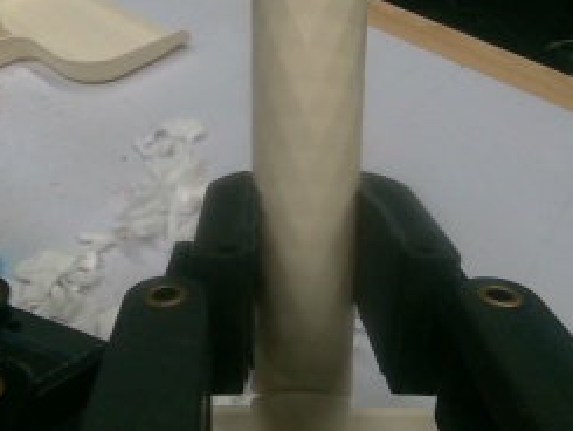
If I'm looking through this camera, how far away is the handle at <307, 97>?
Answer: 9.0 cm
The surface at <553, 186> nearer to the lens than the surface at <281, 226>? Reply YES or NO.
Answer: NO
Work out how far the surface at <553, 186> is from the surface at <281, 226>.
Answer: 30.2 cm
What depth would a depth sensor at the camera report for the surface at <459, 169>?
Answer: 34.0 cm
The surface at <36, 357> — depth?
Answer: 9.1 cm
